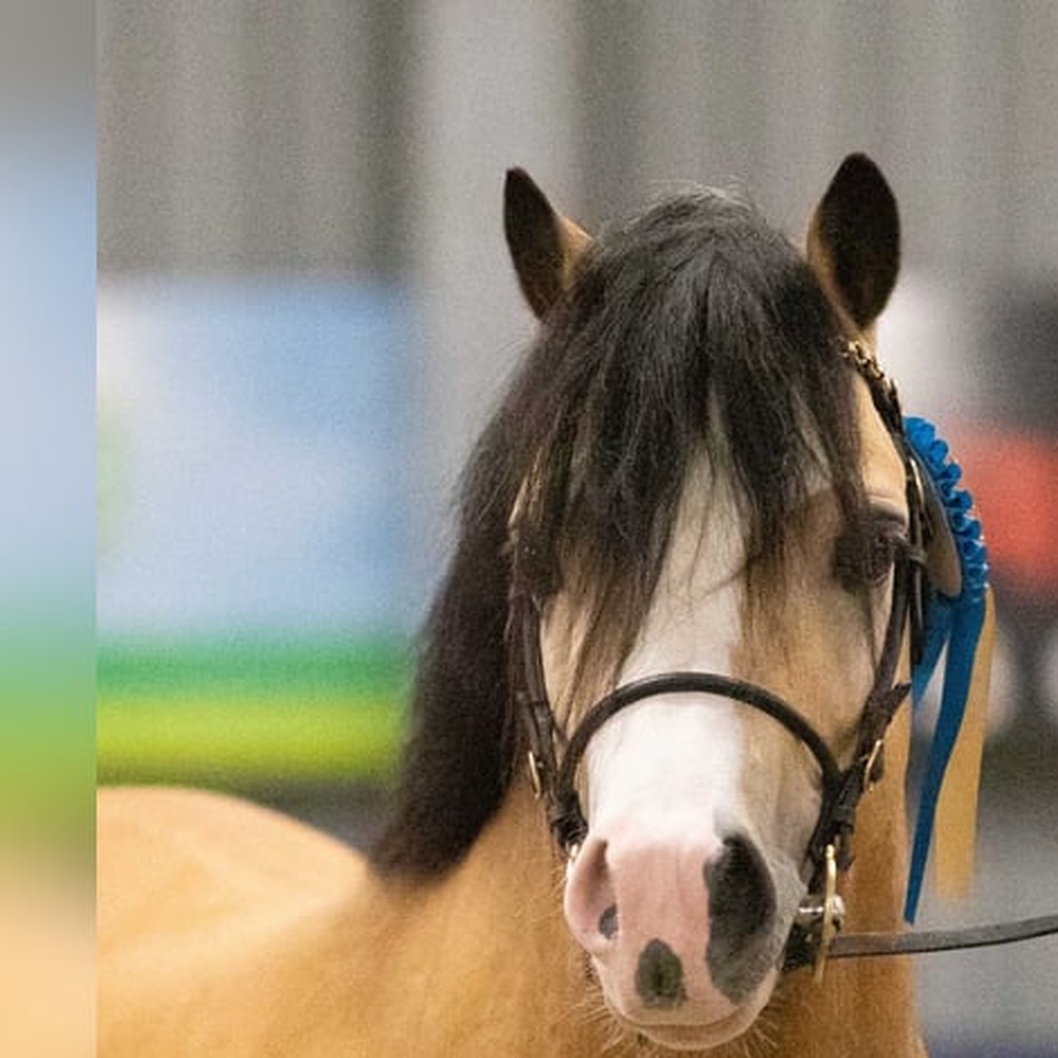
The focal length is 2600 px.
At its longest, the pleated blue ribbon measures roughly 0.30 metres.
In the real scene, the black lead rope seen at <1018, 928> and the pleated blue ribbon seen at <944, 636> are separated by 0.18 metres, point to point.
